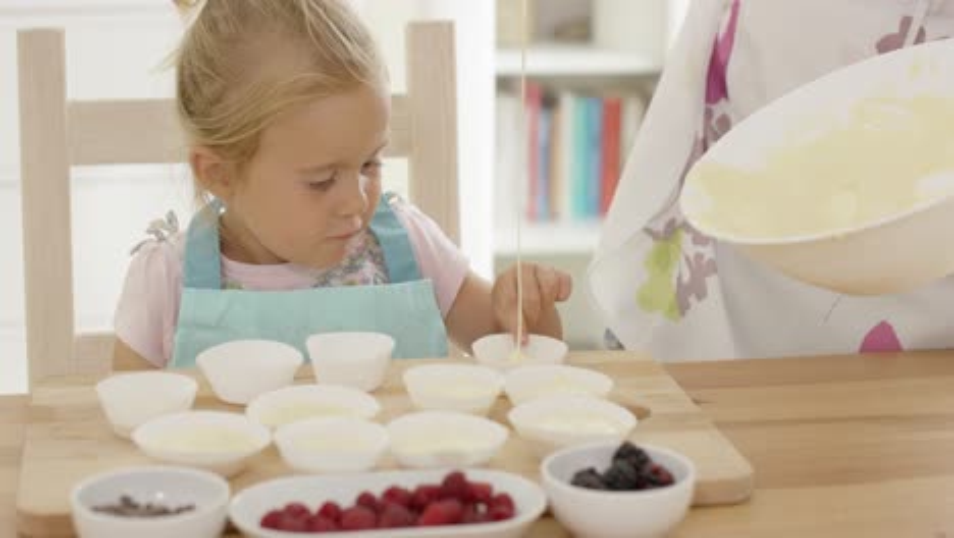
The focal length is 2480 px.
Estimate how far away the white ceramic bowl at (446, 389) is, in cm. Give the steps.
Edge pixels: (402, 379), (502, 390)
Actual size ~ 7.0 cm
Size in the image = sqrt((502 - 402)**2 + (390 - 379)**2) = 101 px
Distance from the camera = focal length * actual size / size in the image = 2480 * 7.0 / 101 = 171.9 cm
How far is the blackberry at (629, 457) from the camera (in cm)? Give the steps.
Edge pixels: (615, 450), (651, 461)
Actual size ~ 2.3 cm
Size in the image = sqrt((651 - 615)**2 + (461 - 450)**2) = 38 px
Distance from the camera = focal length * actual size / size in the image = 2480 * 2.3 / 38 = 150.1 cm
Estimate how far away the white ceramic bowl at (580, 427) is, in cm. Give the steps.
Edge pixels: (514, 431), (628, 410)
Actual size ~ 7.7 cm
Size in the image = sqrt((628 - 514)**2 + (431 - 410)**2) = 116 px
Distance from the camera = focal length * actual size / size in the image = 2480 * 7.7 / 116 = 164.6 cm
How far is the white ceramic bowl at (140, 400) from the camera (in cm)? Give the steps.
Edge pixels: (107, 420), (195, 379)
Actual size ~ 6.6 cm
Size in the image = sqrt((195 - 107)**2 + (420 - 379)**2) = 97 px
Distance from the camera = focal length * actual size / size in the image = 2480 * 6.6 / 97 = 168.7 cm
